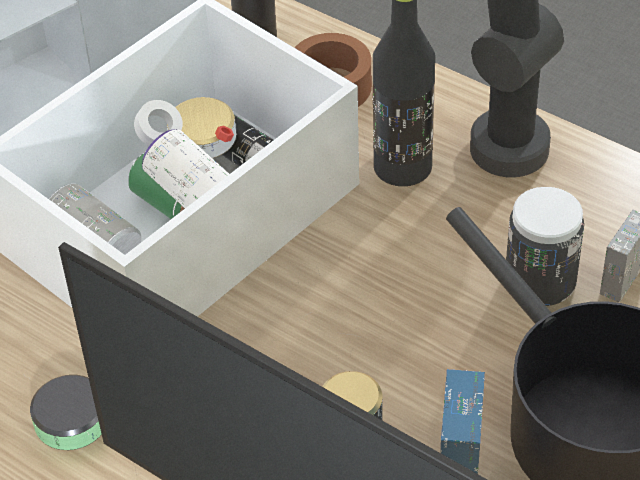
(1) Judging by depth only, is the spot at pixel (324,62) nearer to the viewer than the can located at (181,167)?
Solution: no
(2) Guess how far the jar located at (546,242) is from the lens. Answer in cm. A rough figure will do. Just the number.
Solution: 182
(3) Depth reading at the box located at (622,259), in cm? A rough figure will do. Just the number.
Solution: 185
